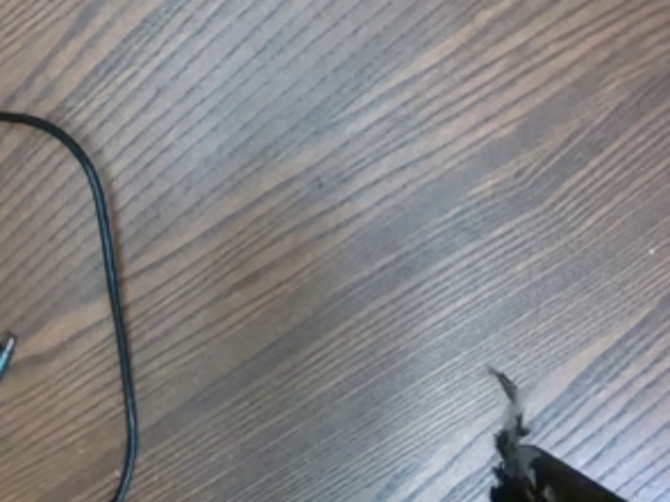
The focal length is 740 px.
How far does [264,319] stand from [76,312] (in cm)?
9.7

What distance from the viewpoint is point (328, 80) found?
14.35 inches

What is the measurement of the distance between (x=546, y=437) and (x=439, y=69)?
0.189 metres

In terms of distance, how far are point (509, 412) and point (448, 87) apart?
0.163 metres

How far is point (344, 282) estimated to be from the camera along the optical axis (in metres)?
0.376

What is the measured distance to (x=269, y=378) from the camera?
1.239 feet

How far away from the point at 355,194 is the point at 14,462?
0.739ft

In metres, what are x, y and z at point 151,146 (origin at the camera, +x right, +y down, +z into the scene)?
(-0.093, -0.052, 0.360)

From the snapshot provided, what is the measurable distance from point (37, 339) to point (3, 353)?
0.018 metres

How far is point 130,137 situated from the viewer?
0.358 m

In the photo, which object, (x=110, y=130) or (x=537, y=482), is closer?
(x=537, y=482)

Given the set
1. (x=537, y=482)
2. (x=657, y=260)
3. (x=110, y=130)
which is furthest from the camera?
(x=657, y=260)

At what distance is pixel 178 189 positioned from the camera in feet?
1.192

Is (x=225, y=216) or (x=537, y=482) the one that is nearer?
(x=537, y=482)

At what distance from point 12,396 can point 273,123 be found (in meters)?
0.195

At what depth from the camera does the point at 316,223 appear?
1.218 feet

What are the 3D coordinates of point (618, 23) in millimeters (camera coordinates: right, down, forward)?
(133, -109, 374)

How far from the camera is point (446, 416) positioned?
0.387 metres

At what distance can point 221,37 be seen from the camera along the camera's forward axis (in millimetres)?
357

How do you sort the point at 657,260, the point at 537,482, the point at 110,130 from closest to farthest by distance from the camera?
the point at 537,482, the point at 110,130, the point at 657,260

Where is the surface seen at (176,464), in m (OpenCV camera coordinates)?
(-0.083, 0.110, 0.378)

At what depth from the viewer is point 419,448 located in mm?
388

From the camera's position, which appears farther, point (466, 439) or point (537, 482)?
point (466, 439)
